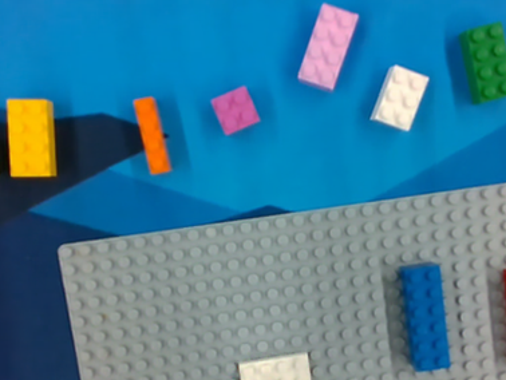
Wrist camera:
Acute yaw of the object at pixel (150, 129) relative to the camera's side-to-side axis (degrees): 78
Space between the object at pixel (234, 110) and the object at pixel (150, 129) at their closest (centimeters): 2.3
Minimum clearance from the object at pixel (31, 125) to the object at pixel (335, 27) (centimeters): 10.6
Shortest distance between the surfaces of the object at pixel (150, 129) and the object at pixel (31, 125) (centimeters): 3.5
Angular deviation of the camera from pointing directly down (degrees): 3
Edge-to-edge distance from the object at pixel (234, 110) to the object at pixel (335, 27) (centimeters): 2.2
